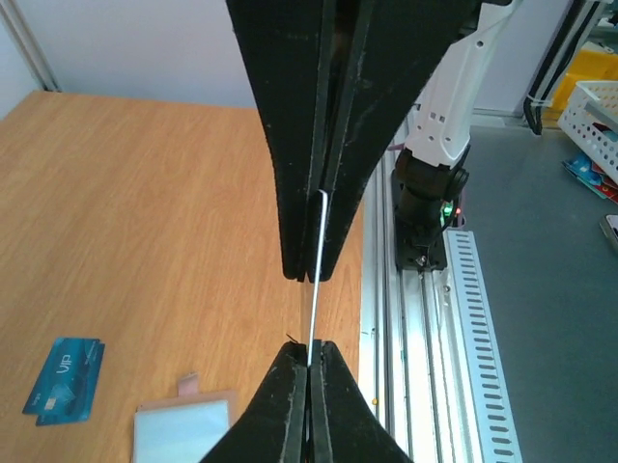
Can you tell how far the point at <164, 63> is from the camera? About 75.2 centimeters
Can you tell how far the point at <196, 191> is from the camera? About 61.4 centimeters
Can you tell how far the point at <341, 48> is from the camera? About 7.2 centimeters
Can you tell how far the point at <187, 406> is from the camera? About 39.2 centimeters
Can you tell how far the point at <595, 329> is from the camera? About 47.2 centimeters
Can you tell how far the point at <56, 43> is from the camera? About 74.9 centimeters
